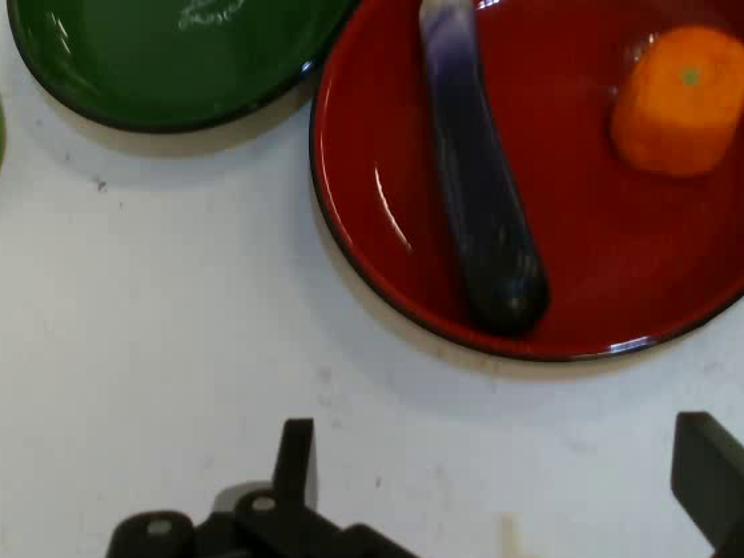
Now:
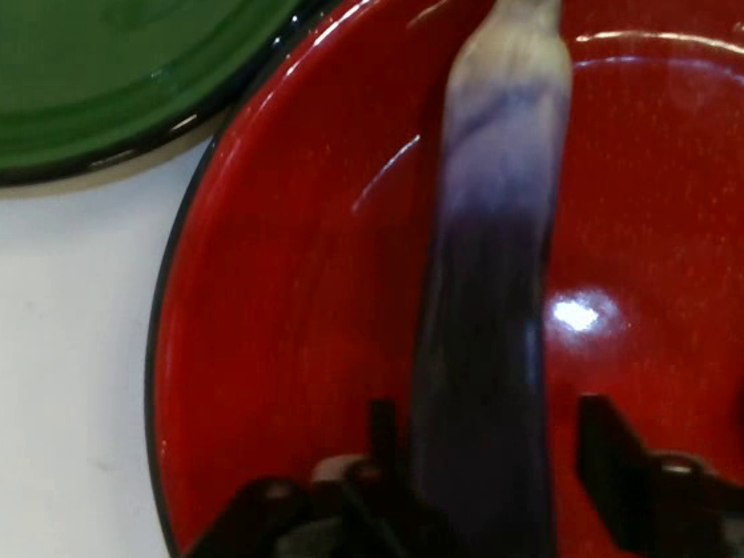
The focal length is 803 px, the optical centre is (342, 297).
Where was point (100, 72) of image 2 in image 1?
[255, 76]
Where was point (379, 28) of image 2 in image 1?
[382, 7]
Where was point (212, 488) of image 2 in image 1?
[352, 224]
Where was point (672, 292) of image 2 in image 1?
[557, 92]
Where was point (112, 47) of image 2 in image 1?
[259, 64]
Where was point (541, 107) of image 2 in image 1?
[460, 13]
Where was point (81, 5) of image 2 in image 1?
[241, 52]
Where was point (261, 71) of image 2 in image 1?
[333, 39]
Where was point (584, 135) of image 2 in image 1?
[493, 37]
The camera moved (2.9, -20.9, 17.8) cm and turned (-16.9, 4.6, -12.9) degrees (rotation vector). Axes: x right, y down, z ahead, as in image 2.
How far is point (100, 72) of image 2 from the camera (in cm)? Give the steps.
Match in image 1: (255, 76)
Lens distortion: small
Without the rotation = (255, 76) rotated by (16.9, -4.6, 12.9) degrees = (261, -238)
Shift in y = -238 - 72 = -310 px
Pixels from centre = -238 - 297 = -535 px
Depth = (focal length × move down - pixels from centre × move ahead) / shift = (803 × (-20.9) - (-535) × 17.8) / (-310) = (-16782.7 - (-9523)) / (-310) = -7259.7 / (-310) = 23.4 cm
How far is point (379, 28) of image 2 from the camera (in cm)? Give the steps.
Match in image 1: (382, 7)
Lens distortion: small
Without the rotation = (382, 7) rotated by (16.9, -4.6, 12.9) degrees = (423, -286)
Shift in y = -286 - 28 = -314 px
Pixels from centre = -286 - 297 = -583 px
Depth = (focal length × move down - pixels from centre × move ahead) / shift = (803 × (-20.9) - (-583) × 17.8) / (-314) = (-16782.7 - (-10377.4)) / (-314) = -6405.3 / (-314) = 20.4 cm
